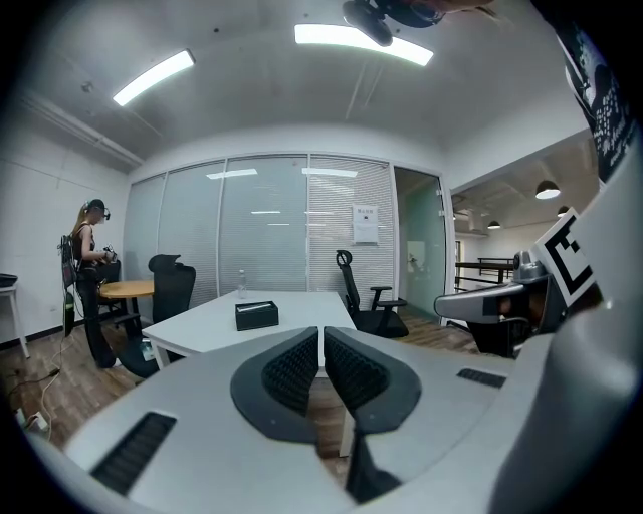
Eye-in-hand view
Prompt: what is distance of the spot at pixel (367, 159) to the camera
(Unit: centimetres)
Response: Close to 174.7 centimetres.

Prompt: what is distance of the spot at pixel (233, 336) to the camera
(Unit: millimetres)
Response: 553 millimetres, roughly.

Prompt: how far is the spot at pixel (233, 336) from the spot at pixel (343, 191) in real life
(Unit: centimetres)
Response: Best guess: 177.2 centimetres.

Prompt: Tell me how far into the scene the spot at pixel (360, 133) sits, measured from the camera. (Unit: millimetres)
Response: It's roughly 1770 millimetres from the lens.

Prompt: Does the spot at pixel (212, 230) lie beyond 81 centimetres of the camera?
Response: yes

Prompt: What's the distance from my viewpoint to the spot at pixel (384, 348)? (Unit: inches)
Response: Maybe 2.8 inches.

